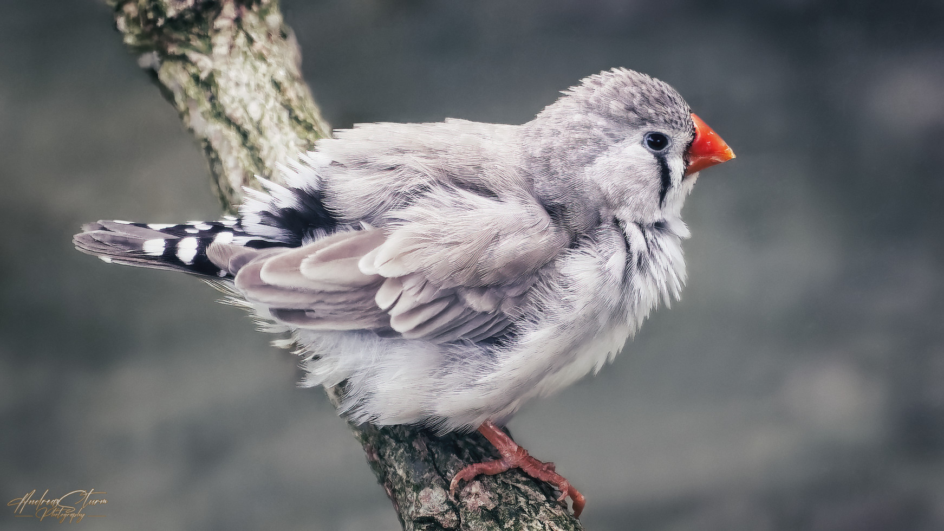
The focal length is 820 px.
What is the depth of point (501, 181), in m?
0.120
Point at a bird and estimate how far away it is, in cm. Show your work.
Position in the image: (460, 252)
Edges: (77, 247), (729, 158)
Size in pixels = √((729 - 77)² + (247 - 158)²) = 658 px
Physical size ≈ 9.6 cm
Depth = focal length · physical size / size in pixels = 820 · 9.6 / 658 = 12.0 cm
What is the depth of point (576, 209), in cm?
11.8
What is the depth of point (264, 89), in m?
0.151
